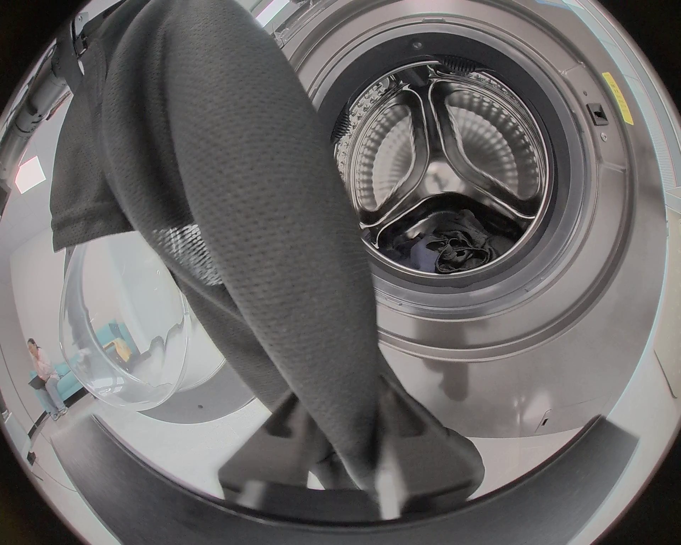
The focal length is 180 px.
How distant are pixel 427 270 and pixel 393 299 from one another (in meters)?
0.091

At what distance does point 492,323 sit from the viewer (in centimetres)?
16.1

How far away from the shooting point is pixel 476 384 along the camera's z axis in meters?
0.189

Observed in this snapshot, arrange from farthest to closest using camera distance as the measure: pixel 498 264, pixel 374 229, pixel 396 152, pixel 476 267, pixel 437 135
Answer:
1. pixel 374 229
2. pixel 396 152
3. pixel 437 135
4. pixel 476 267
5. pixel 498 264

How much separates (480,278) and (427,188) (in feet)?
0.925

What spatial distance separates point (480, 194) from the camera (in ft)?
1.080

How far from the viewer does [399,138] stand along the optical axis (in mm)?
386

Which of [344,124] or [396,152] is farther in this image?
[396,152]

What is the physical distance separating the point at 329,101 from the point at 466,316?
11.79 inches

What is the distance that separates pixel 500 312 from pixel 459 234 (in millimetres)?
160

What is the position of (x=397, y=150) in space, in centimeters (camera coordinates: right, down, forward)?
(14.0, -30.4, 40.1)

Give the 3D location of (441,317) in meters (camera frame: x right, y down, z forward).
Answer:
(0.116, 0.052, 0.194)

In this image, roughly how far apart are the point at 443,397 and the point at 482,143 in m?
0.498

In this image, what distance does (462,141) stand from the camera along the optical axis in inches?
12.03

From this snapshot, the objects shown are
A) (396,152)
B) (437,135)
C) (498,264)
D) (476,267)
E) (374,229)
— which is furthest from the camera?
(374,229)

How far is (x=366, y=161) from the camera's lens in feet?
1.529

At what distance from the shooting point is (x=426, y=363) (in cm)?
22.2

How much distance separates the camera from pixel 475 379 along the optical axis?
0.188 m

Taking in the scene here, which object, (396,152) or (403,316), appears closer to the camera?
(403,316)

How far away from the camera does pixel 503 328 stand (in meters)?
0.155

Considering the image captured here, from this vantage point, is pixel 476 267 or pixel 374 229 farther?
pixel 374 229

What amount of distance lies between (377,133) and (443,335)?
0.499 metres

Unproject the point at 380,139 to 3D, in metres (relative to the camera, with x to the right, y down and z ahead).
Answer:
(0.105, -0.354, 0.421)
